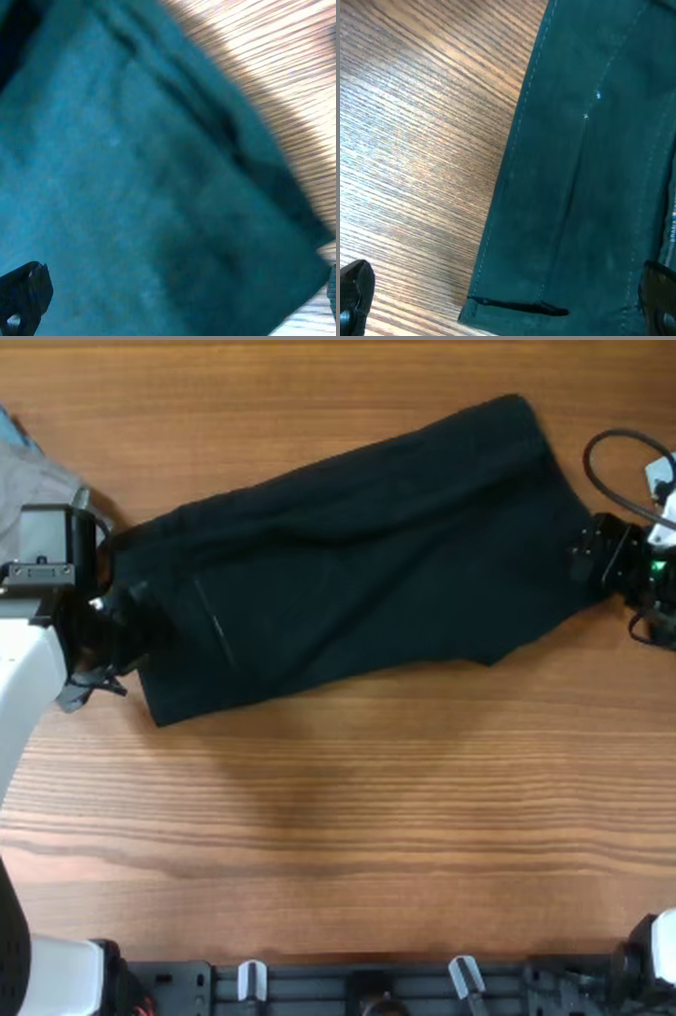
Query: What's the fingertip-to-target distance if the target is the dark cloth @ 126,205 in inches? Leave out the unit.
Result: 2.9
